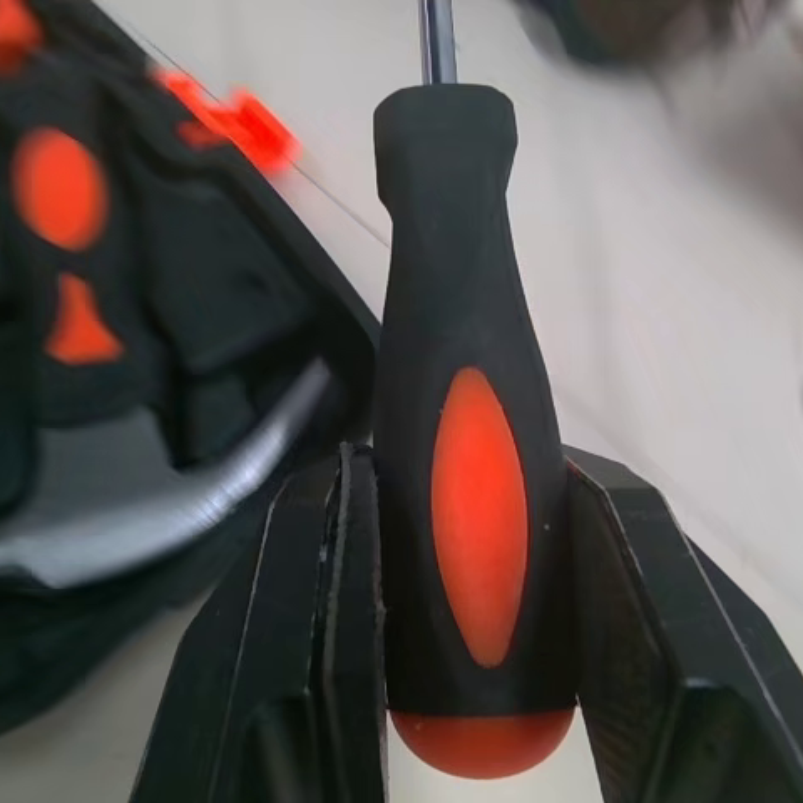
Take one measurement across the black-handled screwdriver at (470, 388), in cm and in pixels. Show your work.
Actual span: about 2.2 cm
Opposite edges: (377, 393), (547, 384)
Span in the image = sqrt((547 - 377)^2 + (393 - 384)^2) = 170 px
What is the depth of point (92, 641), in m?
0.128
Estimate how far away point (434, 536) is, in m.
0.077
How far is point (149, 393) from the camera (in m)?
0.152
